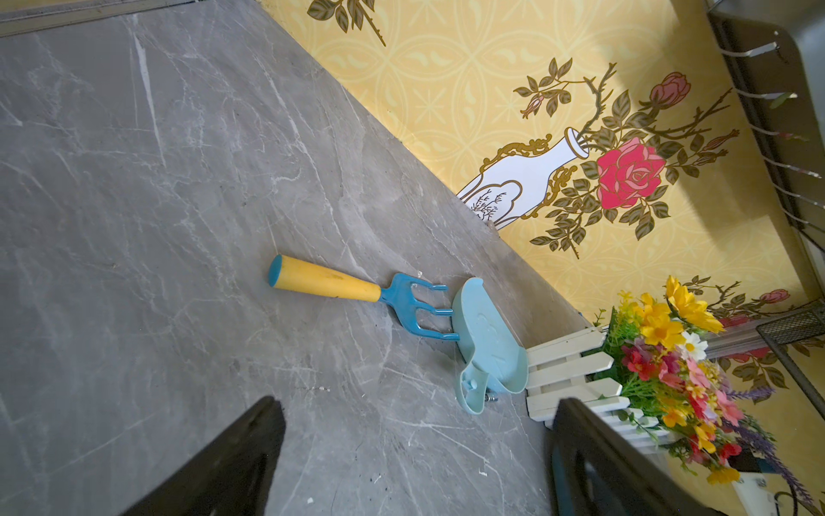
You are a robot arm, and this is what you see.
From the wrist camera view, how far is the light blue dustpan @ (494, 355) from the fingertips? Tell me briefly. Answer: Something like 33.1 cm.
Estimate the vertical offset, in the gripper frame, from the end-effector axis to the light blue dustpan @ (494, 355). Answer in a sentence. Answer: Go 21.1 cm down.
